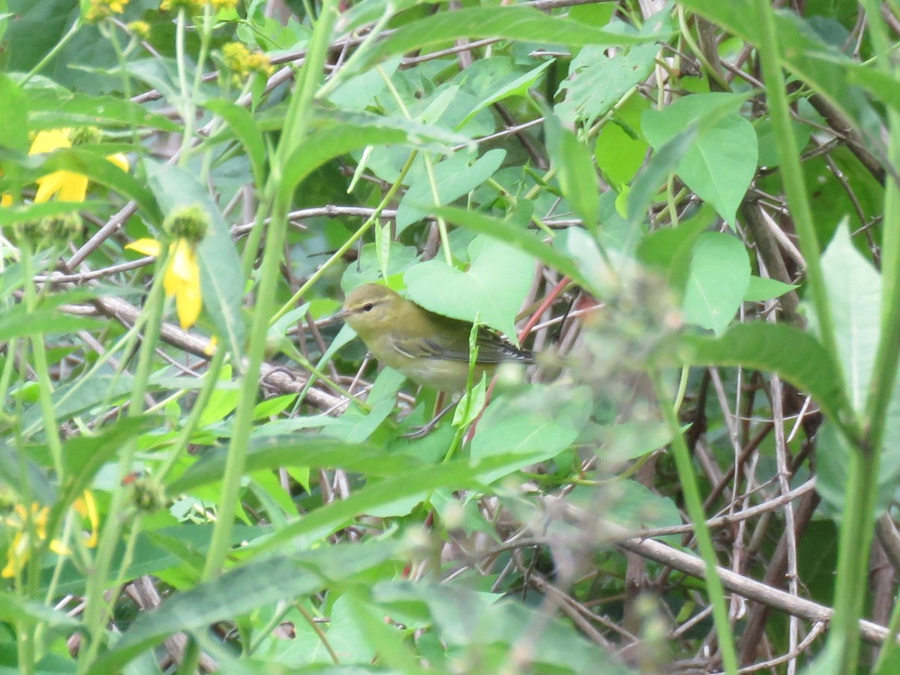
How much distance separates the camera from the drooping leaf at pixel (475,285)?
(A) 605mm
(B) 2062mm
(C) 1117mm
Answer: (C)
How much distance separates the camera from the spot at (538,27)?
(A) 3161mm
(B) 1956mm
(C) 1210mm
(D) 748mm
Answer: (D)
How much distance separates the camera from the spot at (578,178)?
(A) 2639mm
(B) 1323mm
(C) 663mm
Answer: (C)
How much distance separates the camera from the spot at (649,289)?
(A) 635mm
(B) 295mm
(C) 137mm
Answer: (A)
